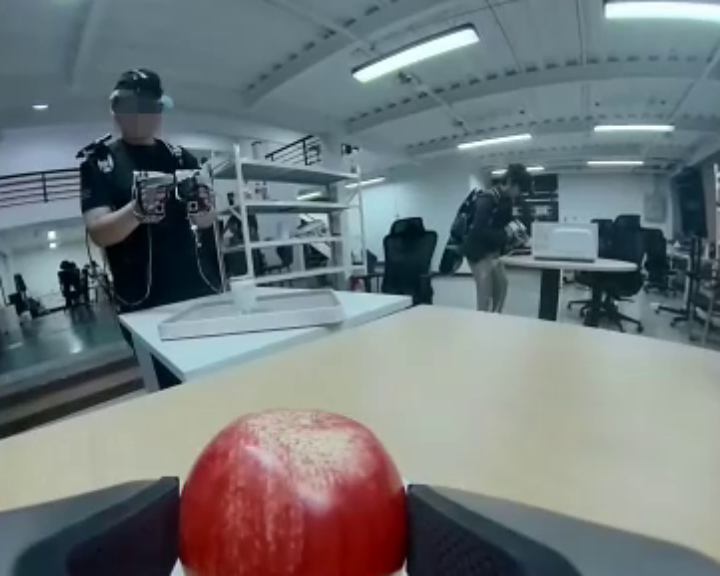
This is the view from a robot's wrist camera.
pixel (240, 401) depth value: 29.1 cm.
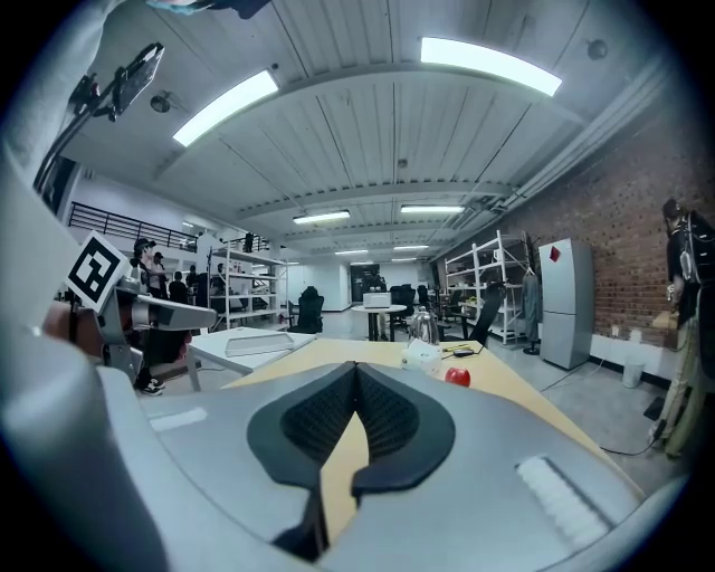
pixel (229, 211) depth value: 302.0 cm.
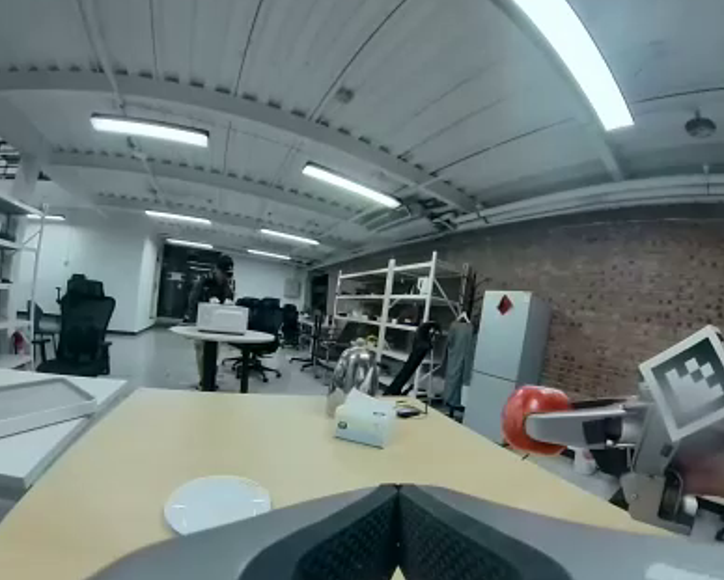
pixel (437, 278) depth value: 416.8 cm.
